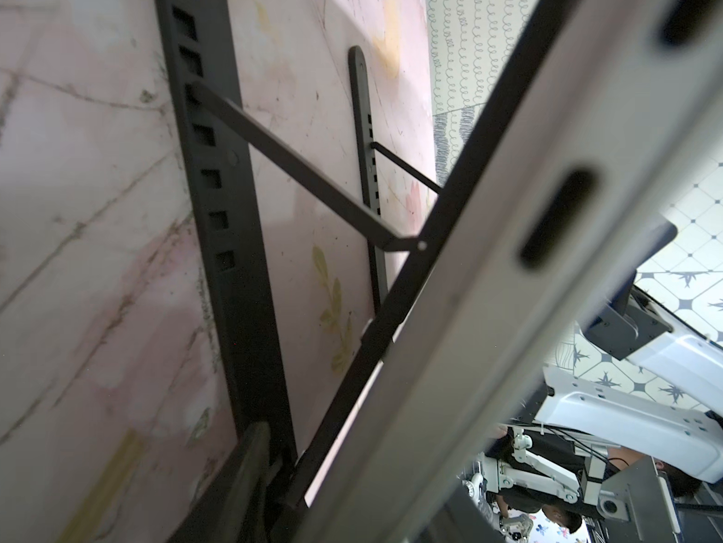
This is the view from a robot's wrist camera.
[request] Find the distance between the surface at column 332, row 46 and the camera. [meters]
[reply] Around 0.209 m
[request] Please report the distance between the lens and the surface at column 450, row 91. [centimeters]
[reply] Around 69.3 cm
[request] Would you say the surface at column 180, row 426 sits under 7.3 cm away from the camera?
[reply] No
